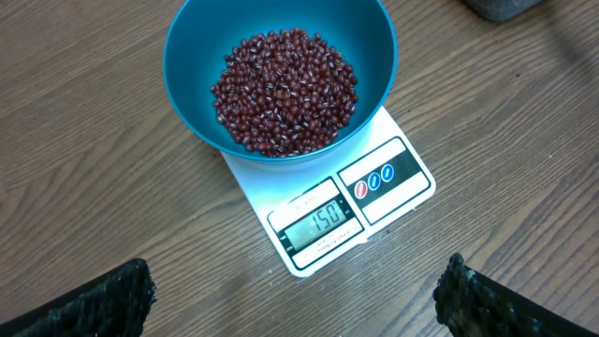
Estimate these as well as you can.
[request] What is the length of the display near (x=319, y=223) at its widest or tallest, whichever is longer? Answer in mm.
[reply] 53
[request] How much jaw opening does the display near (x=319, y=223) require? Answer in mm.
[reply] 21
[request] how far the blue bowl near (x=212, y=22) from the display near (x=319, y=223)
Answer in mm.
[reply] 192
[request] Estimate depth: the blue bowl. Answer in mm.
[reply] 253
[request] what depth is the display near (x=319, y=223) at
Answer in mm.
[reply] 265
